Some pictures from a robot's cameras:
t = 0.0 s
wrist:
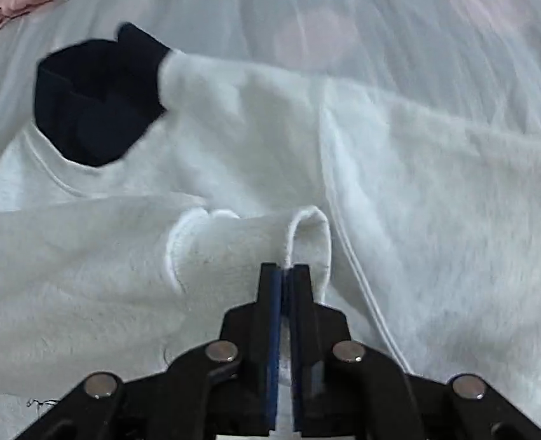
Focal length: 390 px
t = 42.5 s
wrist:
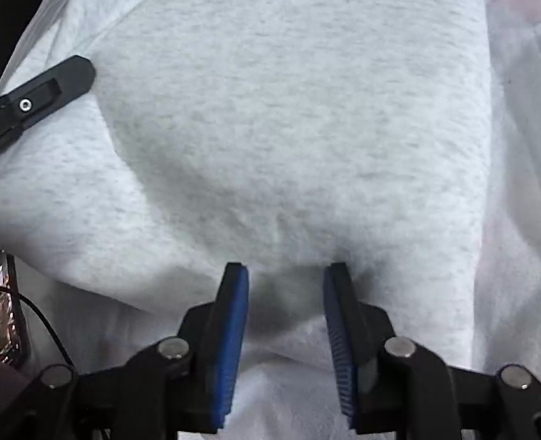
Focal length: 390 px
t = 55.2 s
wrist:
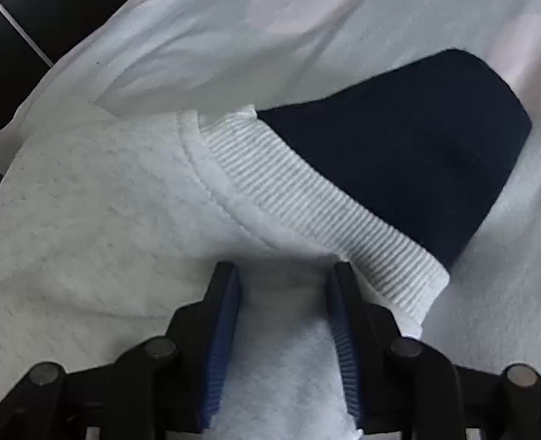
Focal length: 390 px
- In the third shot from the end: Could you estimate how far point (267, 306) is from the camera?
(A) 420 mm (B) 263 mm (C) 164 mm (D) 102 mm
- (D) 102 mm
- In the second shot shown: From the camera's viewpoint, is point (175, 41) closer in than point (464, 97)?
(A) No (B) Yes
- (A) No
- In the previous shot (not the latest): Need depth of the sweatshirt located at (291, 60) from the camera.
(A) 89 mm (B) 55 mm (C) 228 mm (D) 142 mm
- (D) 142 mm
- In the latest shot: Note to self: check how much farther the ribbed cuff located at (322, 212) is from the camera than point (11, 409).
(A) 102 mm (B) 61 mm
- (B) 61 mm
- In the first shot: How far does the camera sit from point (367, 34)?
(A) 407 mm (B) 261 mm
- (B) 261 mm
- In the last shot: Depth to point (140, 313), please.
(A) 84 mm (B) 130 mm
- (B) 130 mm
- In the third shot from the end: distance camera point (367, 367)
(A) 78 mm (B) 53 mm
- (A) 78 mm
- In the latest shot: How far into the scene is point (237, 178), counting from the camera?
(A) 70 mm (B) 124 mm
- (B) 124 mm
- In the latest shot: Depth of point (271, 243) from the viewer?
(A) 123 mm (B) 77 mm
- (A) 123 mm
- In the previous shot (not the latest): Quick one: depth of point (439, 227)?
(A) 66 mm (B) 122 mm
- (B) 122 mm
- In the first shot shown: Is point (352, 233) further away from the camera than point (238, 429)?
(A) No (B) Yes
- (B) Yes
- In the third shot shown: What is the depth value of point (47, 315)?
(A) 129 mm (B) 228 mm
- (A) 129 mm
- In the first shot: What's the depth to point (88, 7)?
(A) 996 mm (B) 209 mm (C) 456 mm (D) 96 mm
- (C) 456 mm
